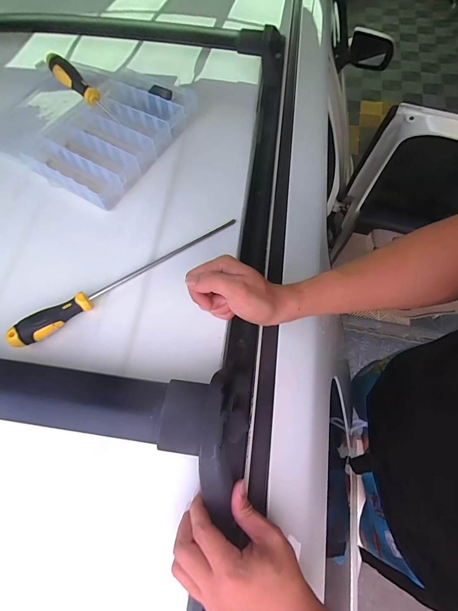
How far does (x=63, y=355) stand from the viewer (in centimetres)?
42.4

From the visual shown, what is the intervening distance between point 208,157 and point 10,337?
47.0 cm

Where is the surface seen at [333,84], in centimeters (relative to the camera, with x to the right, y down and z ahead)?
(29.6, -62.6, 88.6)

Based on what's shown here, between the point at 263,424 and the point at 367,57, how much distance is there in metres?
1.872

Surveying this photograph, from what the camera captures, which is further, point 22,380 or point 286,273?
point 286,273

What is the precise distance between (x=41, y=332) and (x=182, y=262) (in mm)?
212

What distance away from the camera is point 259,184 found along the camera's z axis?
540mm

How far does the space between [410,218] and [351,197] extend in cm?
23.9

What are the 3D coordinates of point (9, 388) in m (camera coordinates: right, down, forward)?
(-0.248, 0.094, 0.353)

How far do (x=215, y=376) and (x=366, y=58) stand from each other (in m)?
1.866

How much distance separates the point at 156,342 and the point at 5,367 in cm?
18.1

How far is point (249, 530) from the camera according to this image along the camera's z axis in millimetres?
314

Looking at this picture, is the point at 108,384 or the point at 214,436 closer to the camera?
the point at 214,436

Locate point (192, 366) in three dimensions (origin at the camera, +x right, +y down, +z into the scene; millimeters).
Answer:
(-53, 89, 458)

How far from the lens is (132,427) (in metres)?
0.337

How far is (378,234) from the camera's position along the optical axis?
1.196 m

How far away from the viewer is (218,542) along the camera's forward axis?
29.5cm

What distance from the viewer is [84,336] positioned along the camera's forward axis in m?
0.434

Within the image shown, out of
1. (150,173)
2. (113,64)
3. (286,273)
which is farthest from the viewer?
(286,273)

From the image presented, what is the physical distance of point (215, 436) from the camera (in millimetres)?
321

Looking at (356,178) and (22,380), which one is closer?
(22,380)

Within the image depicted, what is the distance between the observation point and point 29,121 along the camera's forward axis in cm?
58.5

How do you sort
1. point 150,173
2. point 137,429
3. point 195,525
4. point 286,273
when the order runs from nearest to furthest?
point 195,525, point 137,429, point 150,173, point 286,273
